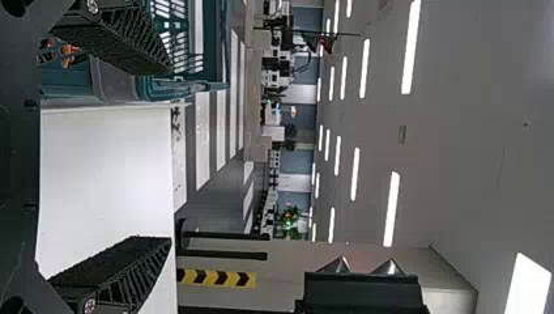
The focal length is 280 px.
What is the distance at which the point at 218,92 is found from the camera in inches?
160.00

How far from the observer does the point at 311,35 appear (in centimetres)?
618.3

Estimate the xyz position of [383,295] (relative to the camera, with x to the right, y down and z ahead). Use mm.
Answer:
(648, 850, 1716)

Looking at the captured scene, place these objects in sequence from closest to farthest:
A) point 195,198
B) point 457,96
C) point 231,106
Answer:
point 457,96, point 195,198, point 231,106

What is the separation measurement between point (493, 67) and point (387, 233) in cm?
279.2

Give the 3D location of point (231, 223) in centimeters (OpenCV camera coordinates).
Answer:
(-89.4, 133.4, 561.1)

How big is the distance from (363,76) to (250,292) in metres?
5.18

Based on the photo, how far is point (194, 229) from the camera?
321.7cm

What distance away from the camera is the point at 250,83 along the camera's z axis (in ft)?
22.79

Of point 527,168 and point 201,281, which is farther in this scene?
point 201,281

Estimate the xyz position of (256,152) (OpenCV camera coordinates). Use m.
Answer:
(-0.490, -0.078, 6.840)

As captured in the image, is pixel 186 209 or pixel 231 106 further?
pixel 231 106

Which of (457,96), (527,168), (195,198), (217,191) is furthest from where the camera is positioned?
(217,191)

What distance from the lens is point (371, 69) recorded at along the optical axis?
19.038 ft

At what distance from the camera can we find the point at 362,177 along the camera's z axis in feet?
20.02

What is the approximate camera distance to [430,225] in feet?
10.44

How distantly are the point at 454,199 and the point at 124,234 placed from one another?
3057 mm

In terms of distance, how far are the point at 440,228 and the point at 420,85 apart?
70.74 inches

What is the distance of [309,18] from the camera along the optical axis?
10711 millimetres

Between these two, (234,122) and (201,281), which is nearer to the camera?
(201,281)

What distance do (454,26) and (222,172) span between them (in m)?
3.57

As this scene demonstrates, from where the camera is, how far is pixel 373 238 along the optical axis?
16.808 feet

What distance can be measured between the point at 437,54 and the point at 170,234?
3.60 metres
